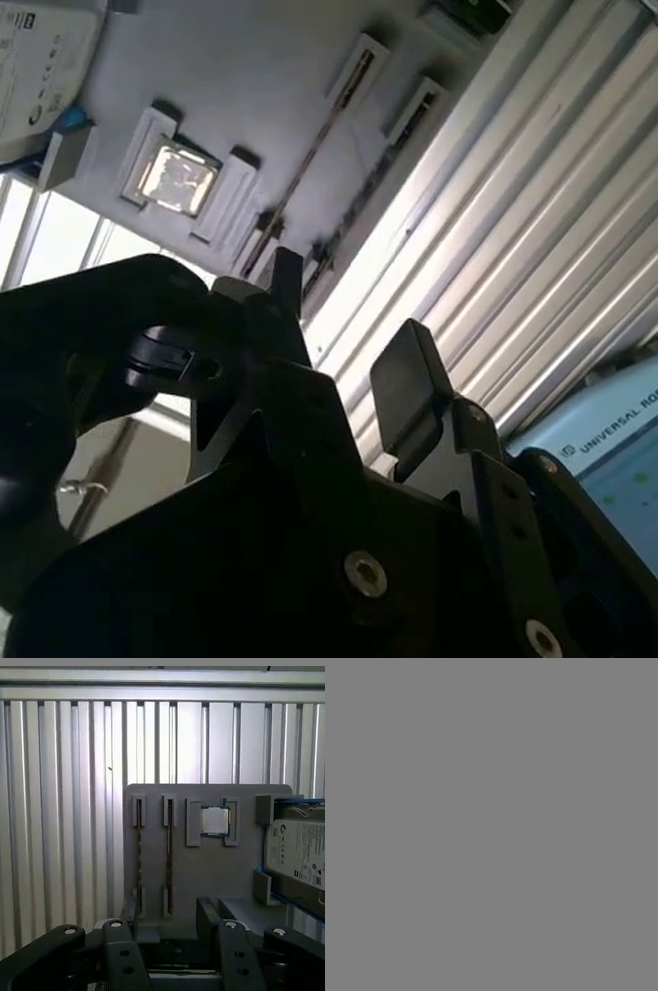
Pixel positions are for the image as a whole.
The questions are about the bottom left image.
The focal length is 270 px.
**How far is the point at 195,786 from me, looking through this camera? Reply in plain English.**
Depth: 32.8 centimetres.

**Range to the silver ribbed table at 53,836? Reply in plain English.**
Approximately 32.4 centimetres.

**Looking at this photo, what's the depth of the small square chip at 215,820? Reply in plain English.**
Roughly 32.4 centimetres.

